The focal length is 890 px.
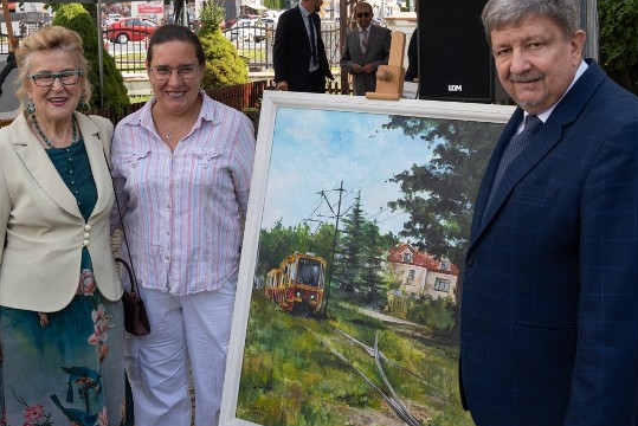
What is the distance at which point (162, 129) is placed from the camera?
2.80m

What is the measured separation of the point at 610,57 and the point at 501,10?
7.68 m

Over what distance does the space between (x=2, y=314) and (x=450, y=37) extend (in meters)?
2.53

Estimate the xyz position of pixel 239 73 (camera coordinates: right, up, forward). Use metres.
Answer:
(-1.43, 2.50, 16.01)

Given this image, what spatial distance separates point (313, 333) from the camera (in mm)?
2715

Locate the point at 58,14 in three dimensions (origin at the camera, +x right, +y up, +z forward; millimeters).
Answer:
(-3802, 2895, 12977)

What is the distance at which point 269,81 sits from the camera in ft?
53.0

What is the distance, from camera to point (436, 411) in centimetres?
250

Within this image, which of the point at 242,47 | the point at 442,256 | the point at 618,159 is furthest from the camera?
the point at 242,47

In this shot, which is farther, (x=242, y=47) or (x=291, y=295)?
(x=242, y=47)

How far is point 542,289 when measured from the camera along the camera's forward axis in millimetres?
1648

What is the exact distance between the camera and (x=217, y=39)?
15956mm

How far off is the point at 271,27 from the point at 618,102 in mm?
26131

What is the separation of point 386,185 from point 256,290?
54 centimetres

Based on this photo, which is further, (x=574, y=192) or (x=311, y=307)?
(x=311, y=307)

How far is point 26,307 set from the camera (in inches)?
105

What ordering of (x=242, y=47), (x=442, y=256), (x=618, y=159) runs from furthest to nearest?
(x=242, y=47)
(x=442, y=256)
(x=618, y=159)

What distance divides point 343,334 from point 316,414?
0.87ft

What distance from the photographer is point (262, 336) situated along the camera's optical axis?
2.78 m

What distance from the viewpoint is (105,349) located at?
2.80 metres

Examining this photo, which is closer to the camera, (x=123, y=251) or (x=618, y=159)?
(x=618, y=159)

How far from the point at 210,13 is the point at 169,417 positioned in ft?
44.4

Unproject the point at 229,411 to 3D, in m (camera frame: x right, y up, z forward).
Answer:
(-0.28, -0.62, 2.81)
